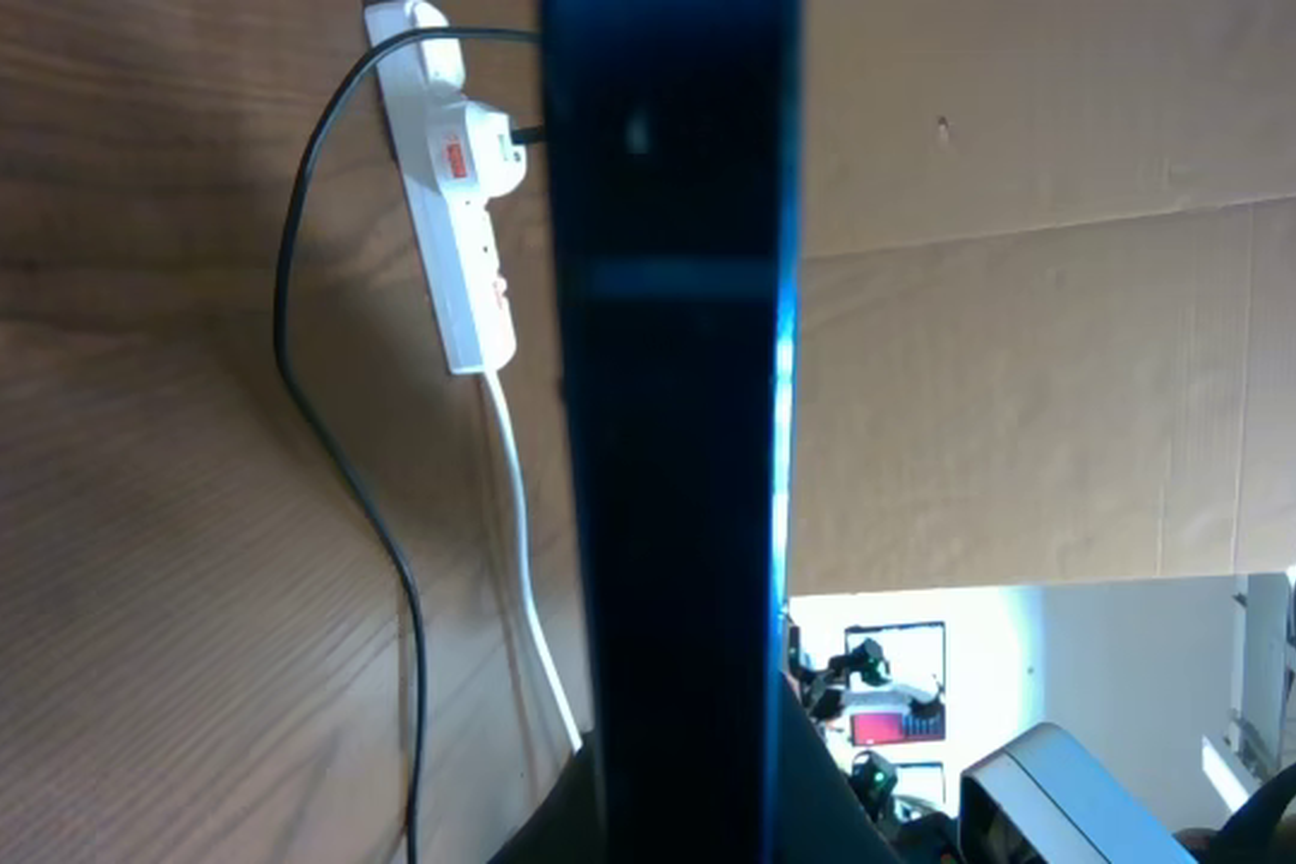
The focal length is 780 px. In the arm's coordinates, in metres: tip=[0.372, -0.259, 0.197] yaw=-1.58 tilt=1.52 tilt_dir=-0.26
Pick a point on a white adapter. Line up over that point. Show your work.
White adapter: at (462, 159)
Spot straight below the gripper: left of the image
Offset right in the image ≈ 0.046 m
Offset up in the image ≈ 0.363 m
Image right, in the arm's axes = (cos(yaw), sin(yaw)) = (cos(-1.58), sin(-1.58)) = (-0.009, -1.000)
Image up, in the arm's axes = (-sin(yaw), cos(yaw)) = (1.000, -0.009)
Move = offset right × image right + offset up × image up = 0.046 × (-0.009, -1.000) + 0.363 × (1.000, -0.009) = (0.363, -0.049) m
New position = tip + move = (0.372, -0.259) + (0.363, -0.049) = (0.735, -0.308) m
Length of the move = √(0.363² + (-0.049)²) = 0.366 m
Lined up before moving (within 0.02 m)? 0.366 ≥ 0.02, so no
